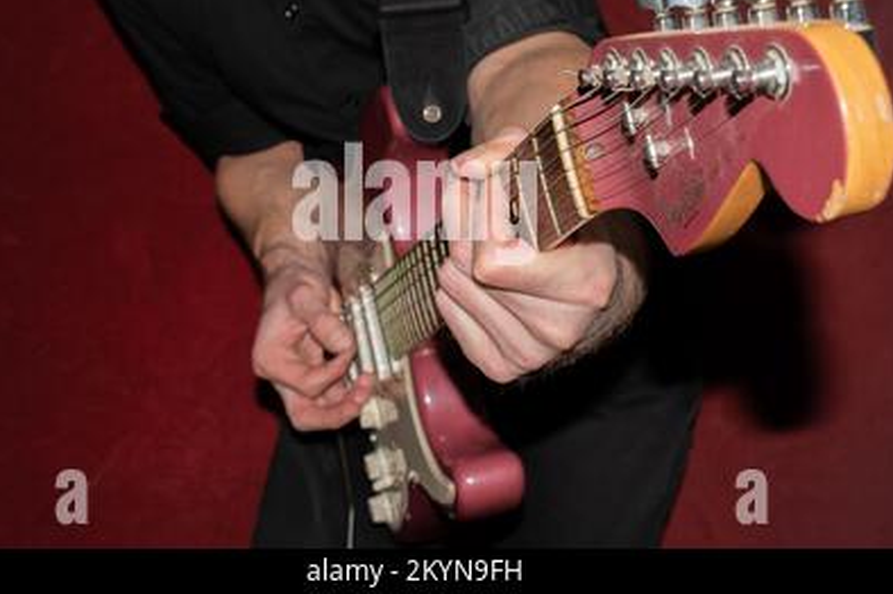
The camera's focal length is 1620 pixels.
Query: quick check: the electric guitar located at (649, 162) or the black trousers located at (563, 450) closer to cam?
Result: electric guitar
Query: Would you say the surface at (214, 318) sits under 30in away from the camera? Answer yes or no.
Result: No.
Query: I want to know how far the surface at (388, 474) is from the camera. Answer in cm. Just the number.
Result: 155.9
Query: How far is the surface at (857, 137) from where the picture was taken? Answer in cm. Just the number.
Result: 87.3
